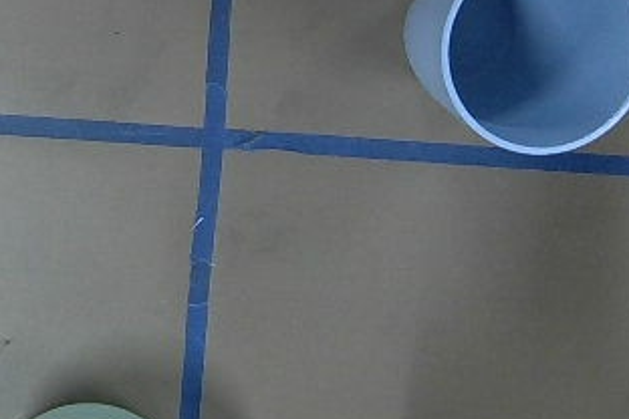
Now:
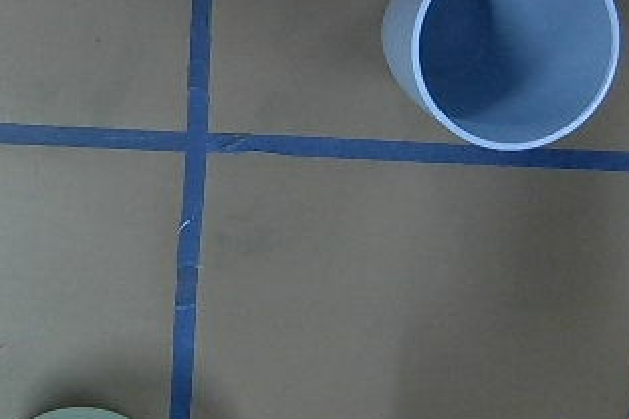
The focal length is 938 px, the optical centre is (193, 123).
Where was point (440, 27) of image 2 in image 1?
[468, 28]
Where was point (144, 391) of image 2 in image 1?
[154, 388]
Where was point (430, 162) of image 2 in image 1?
[450, 163]
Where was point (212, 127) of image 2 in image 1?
[230, 124]
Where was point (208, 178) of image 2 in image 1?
[224, 175]
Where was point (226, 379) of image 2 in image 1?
[238, 378]
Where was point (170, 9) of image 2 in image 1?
[190, 3]
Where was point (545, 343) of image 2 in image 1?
[559, 348]
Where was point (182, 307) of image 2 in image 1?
[195, 304]
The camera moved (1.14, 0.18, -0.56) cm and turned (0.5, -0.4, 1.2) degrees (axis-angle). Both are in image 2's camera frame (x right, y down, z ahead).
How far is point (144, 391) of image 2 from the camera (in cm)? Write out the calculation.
Match in image 1: (154, 388)
Lens distortion: small
Corrected for the turn = (154, 388) rotated by (-0.5, 0.4, -1.2) degrees = (166, 397)
Disparity in x = 166 - 144 = 22 px
Pixels from centre = 166 - 193 = -27 px
Depth = (focal length × move right - pixels from centre × move ahead) / disparity = (938 × 1.14 - (-27) × (-0.56)) / 22 = (1069.32 - 15.12) / 22 = 1054.2 / 22 = 47.9 cm
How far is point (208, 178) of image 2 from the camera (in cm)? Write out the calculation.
Match in image 1: (224, 175)
Lens distortion: small
Corrected for the turn = (224, 175) rotated by (-0.5, 0.4, -1.2) degrees = (232, 182)
Disparity in x = 232 - 208 = 24 px
Pixels from centre = 232 - 193 = 39 px
Depth = (focal length × move right - pixels from centre × move ahead) / disparity = (938 × 1.14 - 39 × (-0.56)) / 24 = (1069.32 - (-21.84)) / 24 = 1091.16 / 24 = 45.5 cm
